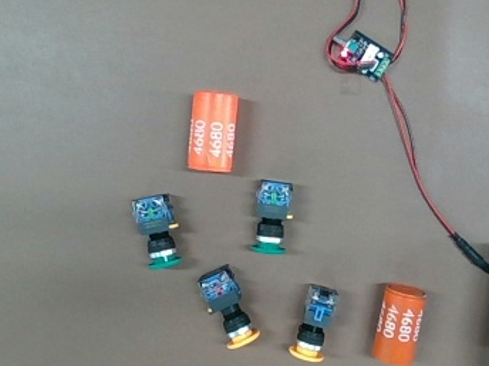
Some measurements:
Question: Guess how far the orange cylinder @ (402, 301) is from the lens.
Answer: 57.6 cm.

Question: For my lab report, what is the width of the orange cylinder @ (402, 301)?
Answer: 4.4 cm.

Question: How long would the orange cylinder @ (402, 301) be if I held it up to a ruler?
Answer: 8.5 cm.

